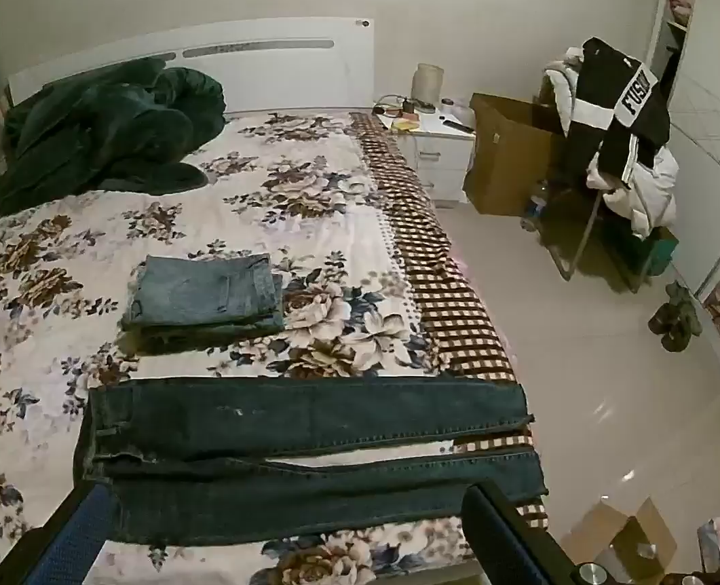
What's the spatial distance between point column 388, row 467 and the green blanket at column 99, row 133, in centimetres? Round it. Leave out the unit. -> 137
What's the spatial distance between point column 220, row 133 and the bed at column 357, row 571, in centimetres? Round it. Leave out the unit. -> 171
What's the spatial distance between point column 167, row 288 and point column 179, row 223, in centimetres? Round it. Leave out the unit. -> 40
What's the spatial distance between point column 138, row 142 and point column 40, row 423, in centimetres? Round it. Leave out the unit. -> 98
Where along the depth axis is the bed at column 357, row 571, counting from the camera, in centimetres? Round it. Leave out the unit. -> 62
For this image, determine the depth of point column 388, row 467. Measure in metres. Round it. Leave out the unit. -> 0.74
